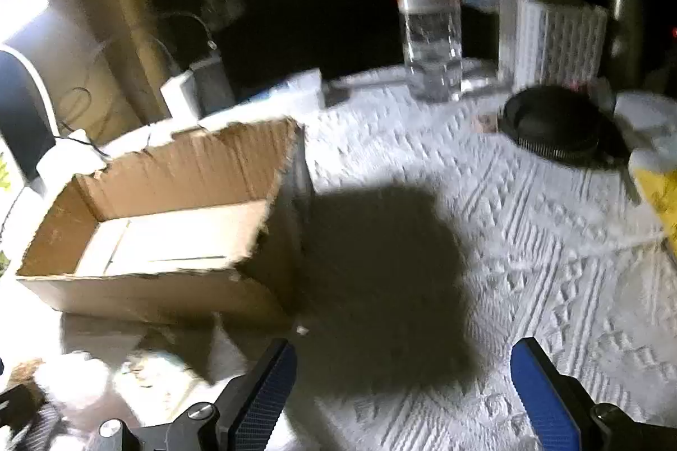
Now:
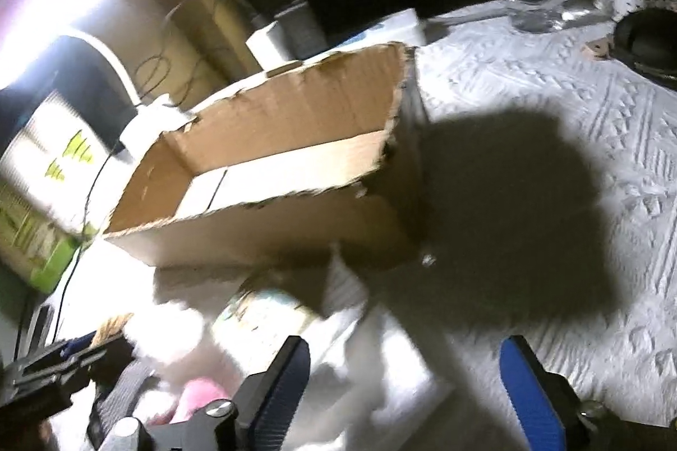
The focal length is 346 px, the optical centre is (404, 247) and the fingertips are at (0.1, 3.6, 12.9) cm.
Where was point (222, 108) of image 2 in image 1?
[130, 161]
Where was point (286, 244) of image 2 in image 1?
[176, 308]
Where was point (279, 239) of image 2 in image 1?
[169, 304]
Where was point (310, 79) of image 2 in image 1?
[209, 145]
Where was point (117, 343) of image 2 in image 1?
[30, 386]
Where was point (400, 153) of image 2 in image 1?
[273, 238]
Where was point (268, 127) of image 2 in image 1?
[170, 184]
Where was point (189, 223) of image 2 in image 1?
[93, 280]
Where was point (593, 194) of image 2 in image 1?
[459, 270]
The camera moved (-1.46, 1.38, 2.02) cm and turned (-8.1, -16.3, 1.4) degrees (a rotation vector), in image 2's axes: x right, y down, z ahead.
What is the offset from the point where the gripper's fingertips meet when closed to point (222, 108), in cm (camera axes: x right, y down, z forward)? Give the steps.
Same point in image 1: (130, 161)
Lens distortion: too large to triangulate
Depth: about 24.2 cm
Right of the camera: about -15.1 cm
Down from the camera: about -11.5 cm
Offset = (right, down, depth) - fingertips = (-15.1, -11.5, 24.2) - (0.1, 3.6, 12.9) = (-15.2, -15.1, 11.3) cm
Between the fingers? no
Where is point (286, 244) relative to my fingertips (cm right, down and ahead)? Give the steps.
Same point in image 1: (176, 308)
Lens distortion: too large to triangulate
Depth: about 17.4 cm
Right of the camera: about -6.2 cm
Down from the camera: about -0.2 cm
Offset = (right, down, depth) - fingertips = (-6.2, -0.2, 17.4) - (0.1, 3.6, 12.9) = (-6.3, -3.8, 4.5) cm
Between the fingers? no
